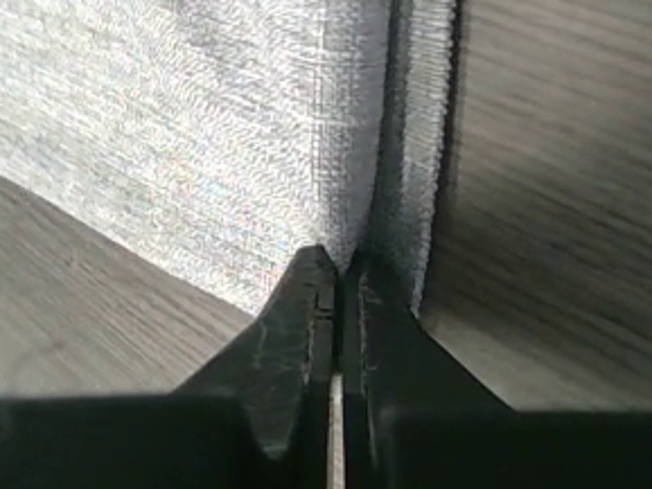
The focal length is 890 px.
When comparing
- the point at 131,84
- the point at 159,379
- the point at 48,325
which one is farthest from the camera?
the point at 48,325

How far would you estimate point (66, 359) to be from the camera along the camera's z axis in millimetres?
259

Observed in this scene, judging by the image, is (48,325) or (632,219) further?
(48,325)

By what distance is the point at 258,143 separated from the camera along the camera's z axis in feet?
0.514

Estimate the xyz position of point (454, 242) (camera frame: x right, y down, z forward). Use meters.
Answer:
(0.020, -0.001, 0.137)

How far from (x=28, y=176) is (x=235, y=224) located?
0.084 m

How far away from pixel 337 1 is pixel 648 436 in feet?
0.350

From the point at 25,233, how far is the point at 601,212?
0.584 ft

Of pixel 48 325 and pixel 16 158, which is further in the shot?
pixel 48 325

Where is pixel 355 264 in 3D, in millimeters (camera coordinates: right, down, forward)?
(5, 3, 138)

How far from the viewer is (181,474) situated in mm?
36

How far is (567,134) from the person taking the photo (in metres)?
0.117

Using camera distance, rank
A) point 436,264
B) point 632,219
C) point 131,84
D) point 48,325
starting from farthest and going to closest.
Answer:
point 48,325 > point 131,84 > point 436,264 > point 632,219

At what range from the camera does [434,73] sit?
12.8 centimetres

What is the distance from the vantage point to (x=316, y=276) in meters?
0.129

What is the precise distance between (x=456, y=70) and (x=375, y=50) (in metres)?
0.014

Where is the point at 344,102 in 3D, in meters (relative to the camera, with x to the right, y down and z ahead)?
(0.003, -0.022, 0.137)

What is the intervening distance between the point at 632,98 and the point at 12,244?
7.83 inches

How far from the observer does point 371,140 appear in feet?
0.459

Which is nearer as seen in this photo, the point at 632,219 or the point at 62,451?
the point at 62,451

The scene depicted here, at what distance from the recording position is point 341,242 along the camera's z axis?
148 millimetres

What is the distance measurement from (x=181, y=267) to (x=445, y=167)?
7.7 centimetres

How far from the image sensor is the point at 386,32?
131 mm
